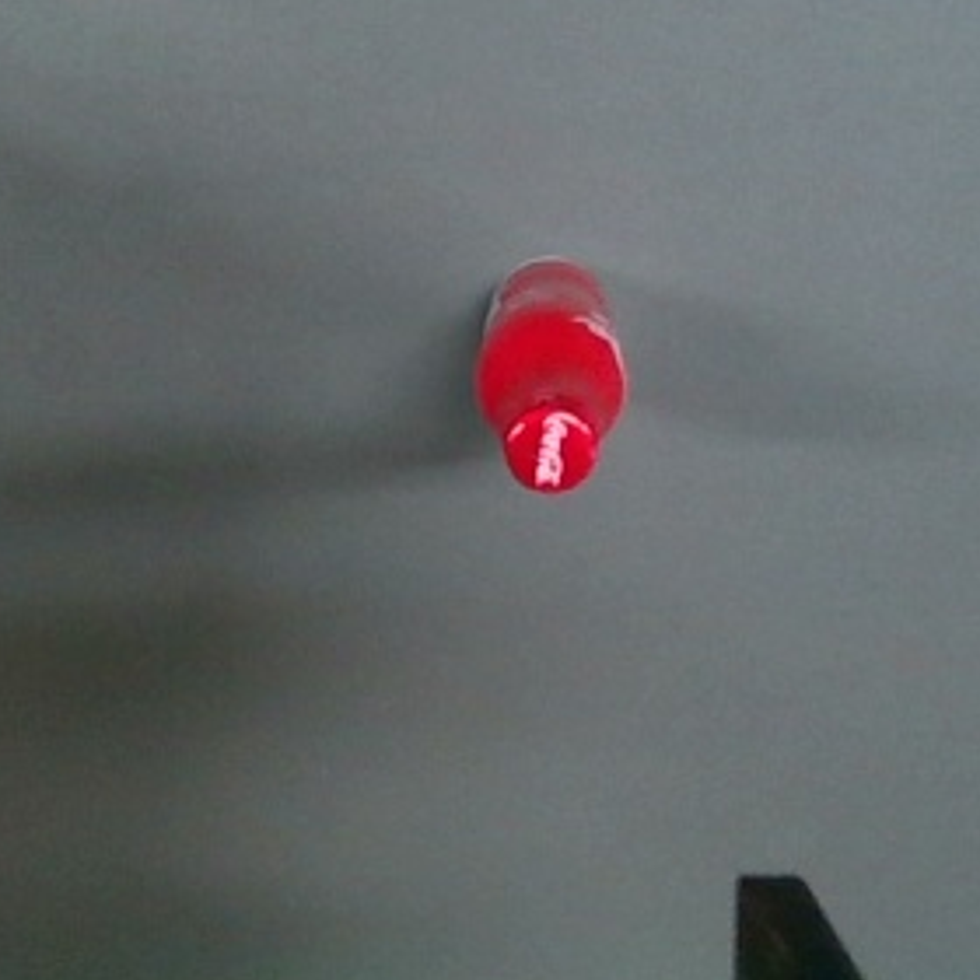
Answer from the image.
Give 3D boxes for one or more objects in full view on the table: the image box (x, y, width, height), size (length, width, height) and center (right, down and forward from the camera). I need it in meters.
- red bottle: [476, 259, 150, 235]; [0.046, 0.042, 0.188]; [0.021, -0.052, 0.485] m

